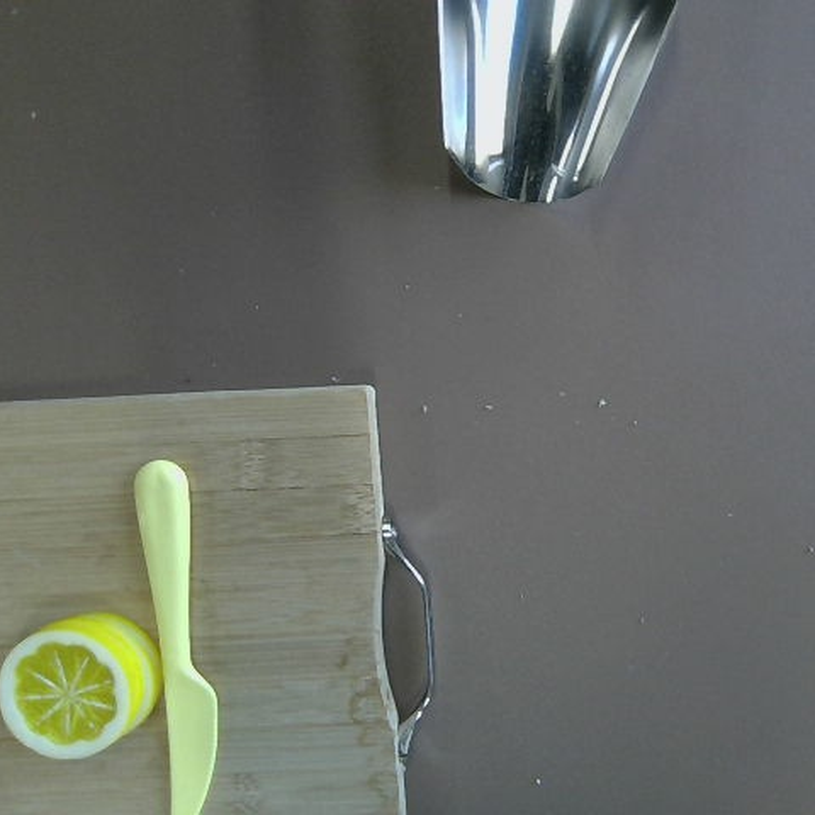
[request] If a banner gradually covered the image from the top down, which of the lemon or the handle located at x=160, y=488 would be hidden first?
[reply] the handle
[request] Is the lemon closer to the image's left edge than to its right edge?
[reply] yes
